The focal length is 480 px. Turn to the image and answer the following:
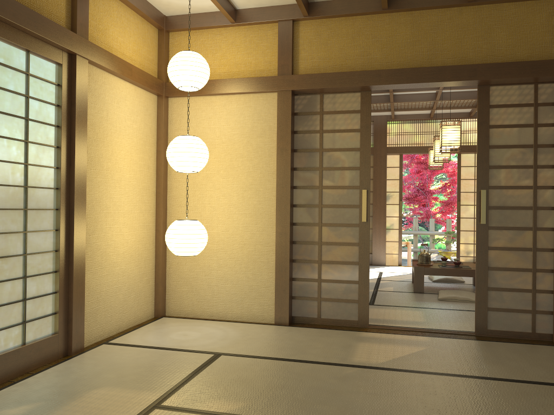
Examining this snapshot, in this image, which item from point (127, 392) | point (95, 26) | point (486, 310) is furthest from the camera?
point (486, 310)

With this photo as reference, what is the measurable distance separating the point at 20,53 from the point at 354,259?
3.17 m

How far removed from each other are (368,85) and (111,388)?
126 inches

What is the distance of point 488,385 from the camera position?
3.01 m

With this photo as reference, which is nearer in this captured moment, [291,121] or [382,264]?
[291,121]

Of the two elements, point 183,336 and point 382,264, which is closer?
point 183,336

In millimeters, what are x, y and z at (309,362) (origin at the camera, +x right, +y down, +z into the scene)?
(229, 1107, 3414)

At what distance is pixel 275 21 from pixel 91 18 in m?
1.68

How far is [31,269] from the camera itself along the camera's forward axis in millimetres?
3234

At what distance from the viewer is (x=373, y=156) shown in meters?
9.65

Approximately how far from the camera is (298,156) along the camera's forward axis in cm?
470

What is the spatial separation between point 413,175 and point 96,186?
32.4 ft

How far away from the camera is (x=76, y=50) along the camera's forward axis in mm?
3517

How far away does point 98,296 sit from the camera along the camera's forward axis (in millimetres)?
3916

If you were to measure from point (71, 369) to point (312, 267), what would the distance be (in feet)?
7.55

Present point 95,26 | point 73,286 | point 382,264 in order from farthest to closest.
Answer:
point 382,264
point 95,26
point 73,286

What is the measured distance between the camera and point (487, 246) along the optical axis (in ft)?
14.0

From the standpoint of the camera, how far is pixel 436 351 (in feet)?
12.2

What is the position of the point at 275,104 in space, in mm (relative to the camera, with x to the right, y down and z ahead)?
(-18, -999, 4627)

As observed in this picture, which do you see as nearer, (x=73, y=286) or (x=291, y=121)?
(x=73, y=286)

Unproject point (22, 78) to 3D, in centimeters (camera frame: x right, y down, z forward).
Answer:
(-166, -84, 314)

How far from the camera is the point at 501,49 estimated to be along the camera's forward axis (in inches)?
163

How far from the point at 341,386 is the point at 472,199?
7281mm
